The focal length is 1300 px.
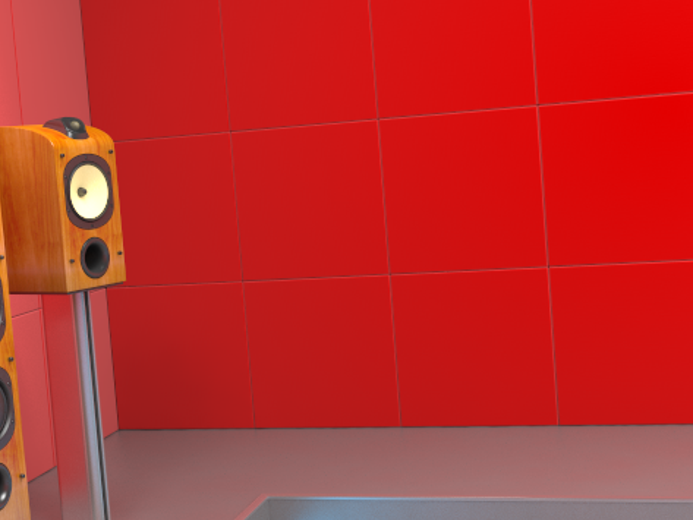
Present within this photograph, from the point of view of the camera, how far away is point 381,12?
4.12 m

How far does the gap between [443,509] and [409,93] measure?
1.37 meters

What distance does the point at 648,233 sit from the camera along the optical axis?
158 inches

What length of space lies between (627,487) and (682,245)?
894mm

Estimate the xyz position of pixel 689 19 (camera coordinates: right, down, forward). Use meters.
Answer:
(1.01, -0.71, 3.91)

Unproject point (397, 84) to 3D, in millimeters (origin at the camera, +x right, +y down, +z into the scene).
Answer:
(161, -557, 4131)

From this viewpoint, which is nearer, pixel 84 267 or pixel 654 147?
pixel 84 267

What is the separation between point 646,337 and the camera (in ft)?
13.3

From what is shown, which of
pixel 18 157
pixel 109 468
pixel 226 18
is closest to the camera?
pixel 18 157

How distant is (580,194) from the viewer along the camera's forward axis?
13.2 feet

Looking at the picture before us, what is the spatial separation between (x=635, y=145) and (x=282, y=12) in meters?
1.19

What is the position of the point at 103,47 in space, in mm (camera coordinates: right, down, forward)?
(-826, -722, 4352)

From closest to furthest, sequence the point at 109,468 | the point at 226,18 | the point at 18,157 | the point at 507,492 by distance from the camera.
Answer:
the point at 18,157 < the point at 507,492 < the point at 109,468 < the point at 226,18

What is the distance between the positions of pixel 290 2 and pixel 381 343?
1142mm

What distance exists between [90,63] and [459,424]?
1.72m

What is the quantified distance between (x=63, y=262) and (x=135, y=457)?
4.02 ft

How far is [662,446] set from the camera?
12.5ft

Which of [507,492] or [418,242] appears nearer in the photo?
[507,492]

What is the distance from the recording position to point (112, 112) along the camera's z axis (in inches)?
172

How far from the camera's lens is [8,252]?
10.2 feet

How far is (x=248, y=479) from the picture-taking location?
3.72 meters

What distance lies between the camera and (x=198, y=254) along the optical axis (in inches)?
171

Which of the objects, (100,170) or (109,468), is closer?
(100,170)
